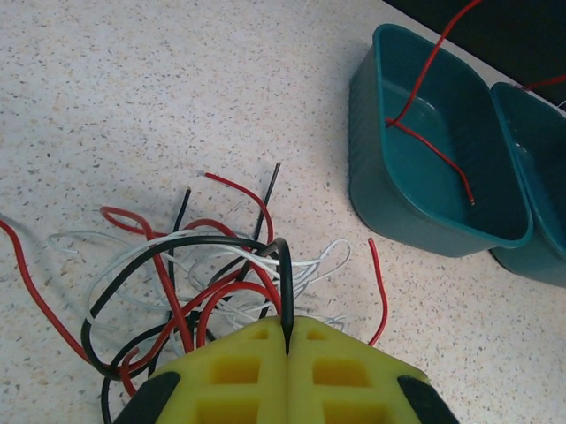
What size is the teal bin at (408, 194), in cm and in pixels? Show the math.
Actual size ≈ 23.9 cm
Edges: (379, 27), (459, 256)
Size in the image = sqrt((459 - 379)^2 + (256 - 27)^2) = 243 px
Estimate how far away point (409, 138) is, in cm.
39.1
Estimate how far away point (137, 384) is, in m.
0.185
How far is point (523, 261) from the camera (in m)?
0.336
